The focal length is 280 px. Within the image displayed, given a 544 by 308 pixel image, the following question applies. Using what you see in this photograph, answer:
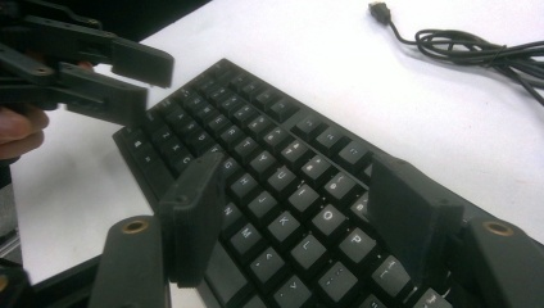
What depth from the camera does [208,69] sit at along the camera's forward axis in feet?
0.882

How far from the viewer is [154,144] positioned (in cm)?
22.1

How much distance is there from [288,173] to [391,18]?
0.742 ft

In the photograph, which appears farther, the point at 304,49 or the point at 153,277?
the point at 304,49

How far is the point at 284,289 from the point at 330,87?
171 millimetres

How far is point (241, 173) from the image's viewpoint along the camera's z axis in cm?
17.9

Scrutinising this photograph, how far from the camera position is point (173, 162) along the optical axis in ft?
0.658

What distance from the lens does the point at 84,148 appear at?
0.877ft

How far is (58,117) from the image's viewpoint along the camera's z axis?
316 mm

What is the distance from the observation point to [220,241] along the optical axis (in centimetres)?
15.4

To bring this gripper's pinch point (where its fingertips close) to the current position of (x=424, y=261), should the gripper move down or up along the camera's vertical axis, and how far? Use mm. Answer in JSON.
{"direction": "down", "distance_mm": 21}

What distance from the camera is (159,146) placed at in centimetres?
21.5

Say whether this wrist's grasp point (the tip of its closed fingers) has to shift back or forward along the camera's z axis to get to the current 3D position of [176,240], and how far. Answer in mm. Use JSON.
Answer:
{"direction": "back", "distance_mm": 49}

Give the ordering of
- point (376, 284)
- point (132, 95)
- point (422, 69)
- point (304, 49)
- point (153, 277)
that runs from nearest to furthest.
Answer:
point (153, 277)
point (376, 284)
point (132, 95)
point (422, 69)
point (304, 49)

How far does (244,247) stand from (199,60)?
24.8cm

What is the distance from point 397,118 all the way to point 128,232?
0.633ft

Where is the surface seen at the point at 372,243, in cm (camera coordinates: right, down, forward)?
(4.8, 4.2, 13.1)

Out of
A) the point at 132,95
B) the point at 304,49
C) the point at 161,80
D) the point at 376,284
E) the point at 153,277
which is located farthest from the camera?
the point at 304,49

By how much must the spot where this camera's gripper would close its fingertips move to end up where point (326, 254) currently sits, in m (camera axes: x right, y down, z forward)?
(0.018, 0.042, 0.022)

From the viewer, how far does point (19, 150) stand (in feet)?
0.656

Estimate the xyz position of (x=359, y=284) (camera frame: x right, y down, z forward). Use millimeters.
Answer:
(39, 58, 123)

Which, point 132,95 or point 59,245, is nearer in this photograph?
point 132,95

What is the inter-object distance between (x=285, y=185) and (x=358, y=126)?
0.268 feet

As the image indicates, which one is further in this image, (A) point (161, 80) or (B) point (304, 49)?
(B) point (304, 49)

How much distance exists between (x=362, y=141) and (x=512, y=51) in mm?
134

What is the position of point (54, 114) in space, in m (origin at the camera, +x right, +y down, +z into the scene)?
(-0.253, -0.046, 0.323)

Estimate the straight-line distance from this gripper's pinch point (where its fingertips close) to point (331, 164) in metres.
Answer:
0.058
